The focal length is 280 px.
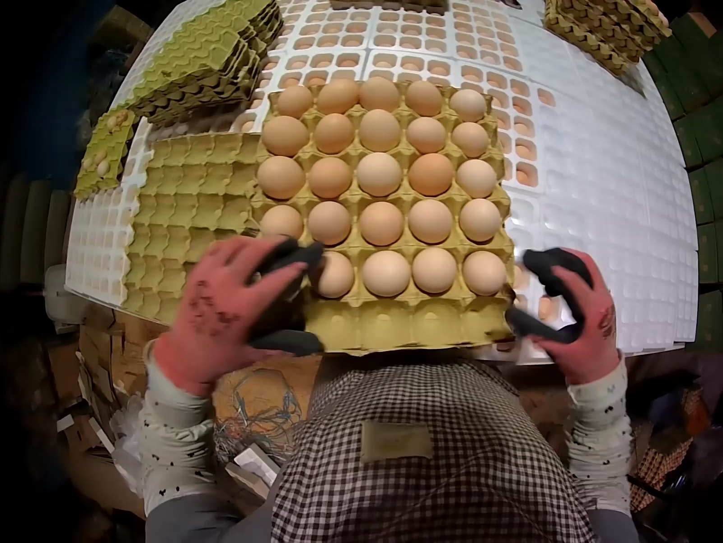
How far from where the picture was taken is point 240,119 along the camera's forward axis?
1.546ft

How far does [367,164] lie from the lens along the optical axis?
250mm

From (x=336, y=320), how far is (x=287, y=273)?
0.11m

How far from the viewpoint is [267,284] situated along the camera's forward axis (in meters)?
0.19

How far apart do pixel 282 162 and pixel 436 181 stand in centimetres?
15.2

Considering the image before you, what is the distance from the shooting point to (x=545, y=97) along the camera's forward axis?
435 mm

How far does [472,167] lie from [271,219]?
197 millimetres

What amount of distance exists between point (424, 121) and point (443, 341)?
0.22m

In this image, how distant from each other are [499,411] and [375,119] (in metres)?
0.33

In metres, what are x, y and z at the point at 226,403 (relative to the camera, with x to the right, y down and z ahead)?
(-0.802, 0.734, 1.339)

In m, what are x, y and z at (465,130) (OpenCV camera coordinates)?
(0.104, -0.150, 0.251)

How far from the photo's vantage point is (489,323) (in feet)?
0.89

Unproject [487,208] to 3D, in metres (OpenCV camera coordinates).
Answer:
(0.117, -0.061, 0.240)

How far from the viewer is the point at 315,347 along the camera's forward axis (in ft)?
0.83

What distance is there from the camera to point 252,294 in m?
0.19

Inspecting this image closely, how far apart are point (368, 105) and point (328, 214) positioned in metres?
0.13

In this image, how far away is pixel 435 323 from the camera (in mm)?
281

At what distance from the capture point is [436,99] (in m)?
0.26
